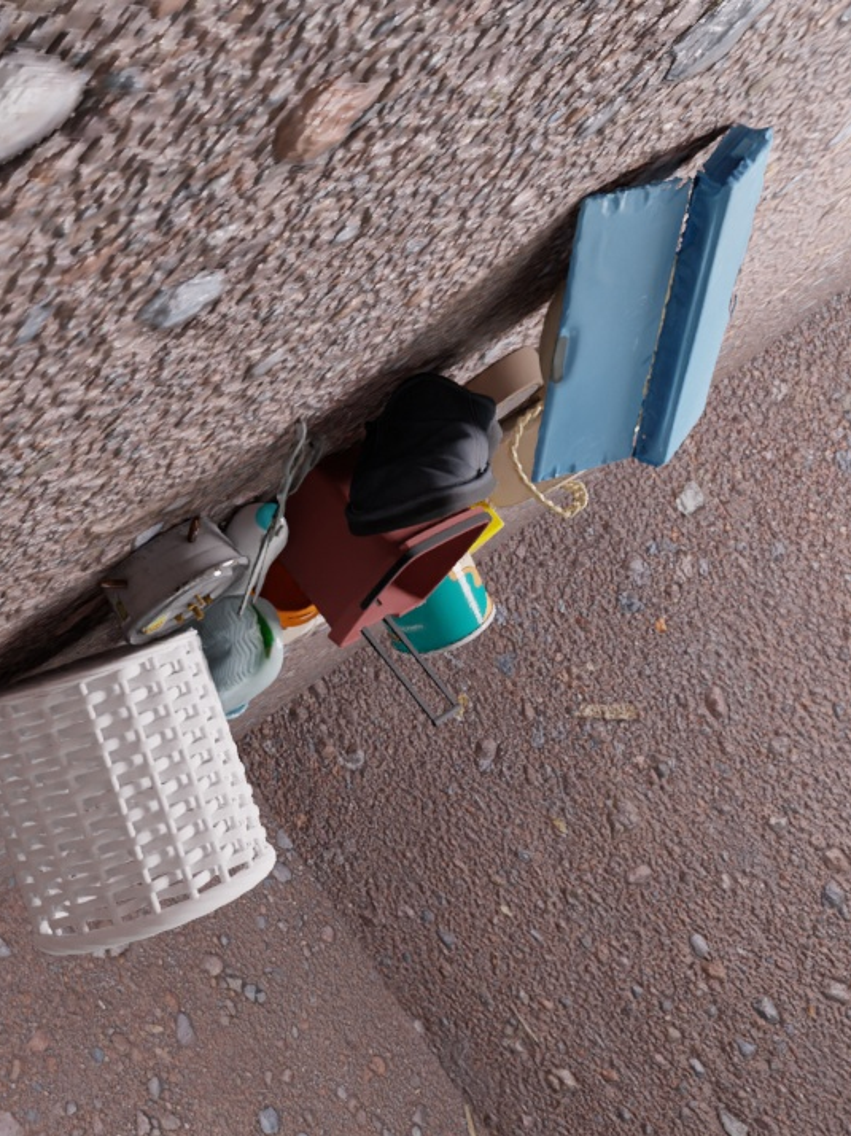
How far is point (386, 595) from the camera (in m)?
1.083
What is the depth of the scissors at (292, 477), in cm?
100.3
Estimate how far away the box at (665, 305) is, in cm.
98.6
